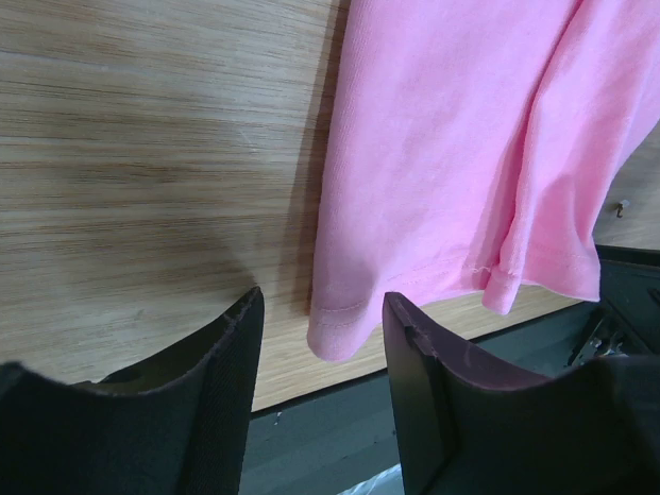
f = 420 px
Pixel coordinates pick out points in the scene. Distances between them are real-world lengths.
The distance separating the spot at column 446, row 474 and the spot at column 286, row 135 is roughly 9.5 cm.
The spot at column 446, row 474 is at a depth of 7.3 cm.
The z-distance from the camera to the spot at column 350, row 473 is 27.1 cm.
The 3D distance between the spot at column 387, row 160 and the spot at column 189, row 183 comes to 6.5 cm.
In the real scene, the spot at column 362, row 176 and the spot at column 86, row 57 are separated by 8.1 cm, point to point.
